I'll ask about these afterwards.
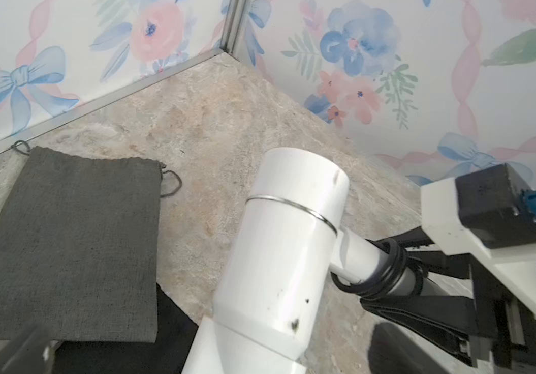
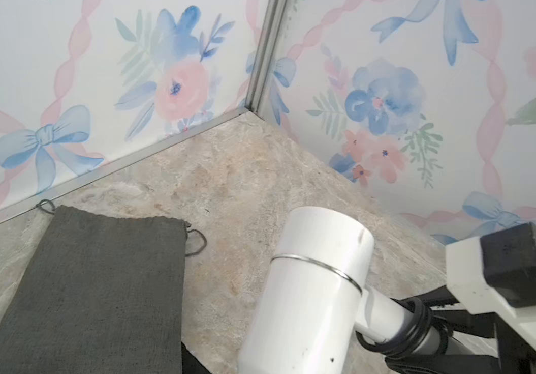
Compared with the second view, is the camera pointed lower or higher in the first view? Lower
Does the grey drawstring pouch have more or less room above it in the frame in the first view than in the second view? Less
